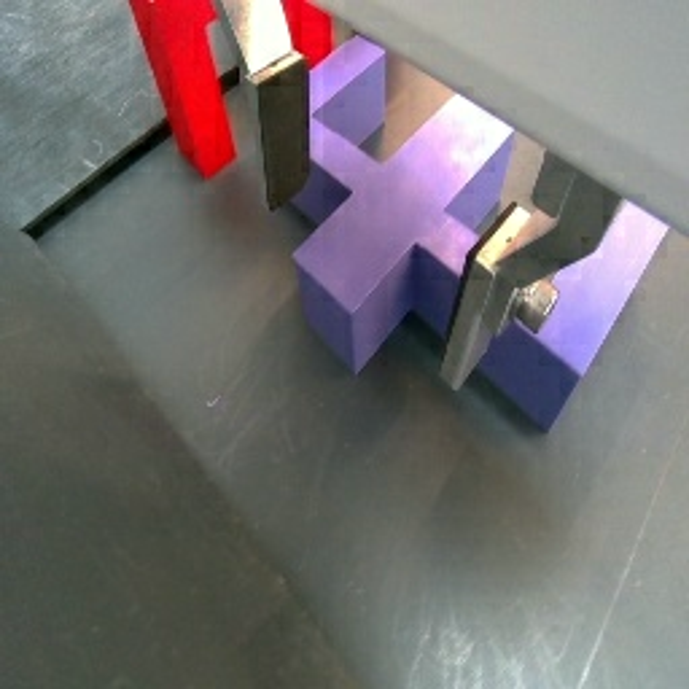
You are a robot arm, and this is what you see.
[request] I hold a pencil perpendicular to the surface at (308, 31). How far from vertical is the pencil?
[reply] 89°.
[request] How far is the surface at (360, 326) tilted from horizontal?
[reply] 89°.
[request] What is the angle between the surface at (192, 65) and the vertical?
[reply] 1°.
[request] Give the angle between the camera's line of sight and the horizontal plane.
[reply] 55°.
